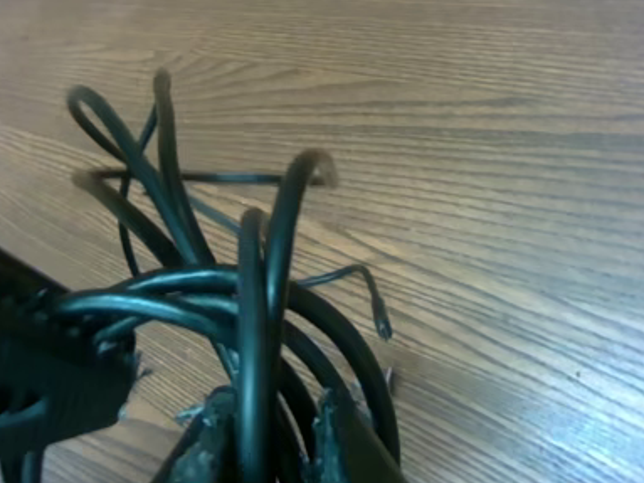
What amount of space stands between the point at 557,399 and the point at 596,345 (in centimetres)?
3.4

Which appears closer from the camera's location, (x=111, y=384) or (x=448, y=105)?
(x=111, y=384)

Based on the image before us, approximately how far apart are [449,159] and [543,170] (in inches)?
2.27

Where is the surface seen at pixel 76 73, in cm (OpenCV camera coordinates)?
(-27.5, -18.8, 58.7)

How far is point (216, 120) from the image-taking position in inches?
18.24

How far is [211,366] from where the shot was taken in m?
0.37

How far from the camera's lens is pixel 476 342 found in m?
0.31

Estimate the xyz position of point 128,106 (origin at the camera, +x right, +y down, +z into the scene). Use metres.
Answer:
(-0.191, -0.133, 0.523)

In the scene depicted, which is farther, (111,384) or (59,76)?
(59,76)

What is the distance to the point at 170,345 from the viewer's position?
390 millimetres

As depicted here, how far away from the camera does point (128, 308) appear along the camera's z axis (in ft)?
0.31

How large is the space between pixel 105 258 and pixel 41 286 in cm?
38.1

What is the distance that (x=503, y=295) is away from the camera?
31.2 cm

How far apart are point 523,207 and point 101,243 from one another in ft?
1.11

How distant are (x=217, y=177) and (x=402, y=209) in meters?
0.16

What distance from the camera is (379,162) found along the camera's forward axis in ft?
1.24

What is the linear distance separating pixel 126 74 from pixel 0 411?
0.52 metres

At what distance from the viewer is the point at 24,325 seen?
8.8 cm

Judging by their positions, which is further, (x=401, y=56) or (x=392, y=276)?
(x=401, y=56)

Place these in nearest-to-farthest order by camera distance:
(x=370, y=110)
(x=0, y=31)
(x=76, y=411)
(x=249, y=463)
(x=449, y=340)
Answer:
(x=249, y=463) < (x=76, y=411) < (x=449, y=340) < (x=370, y=110) < (x=0, y=31)

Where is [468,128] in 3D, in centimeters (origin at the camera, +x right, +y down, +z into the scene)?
(9.6, -7.4, 36.1)

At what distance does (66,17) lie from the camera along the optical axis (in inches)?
25.58

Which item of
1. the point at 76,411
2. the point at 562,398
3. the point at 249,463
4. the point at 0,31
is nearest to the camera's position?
the point at 249,463
